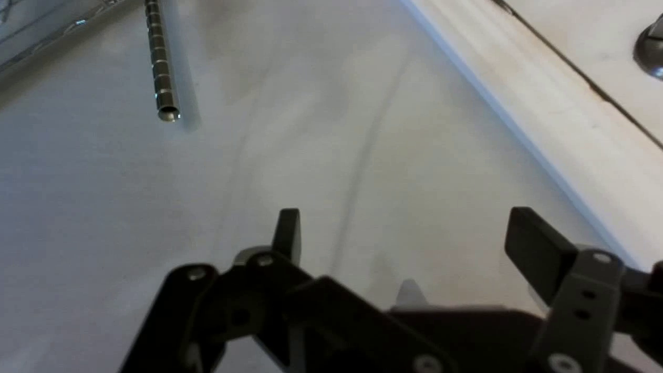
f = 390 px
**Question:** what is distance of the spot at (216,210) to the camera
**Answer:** 36.8 cm

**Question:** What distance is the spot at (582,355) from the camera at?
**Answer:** 7.2 cm

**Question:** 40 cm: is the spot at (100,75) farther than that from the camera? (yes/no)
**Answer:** yes

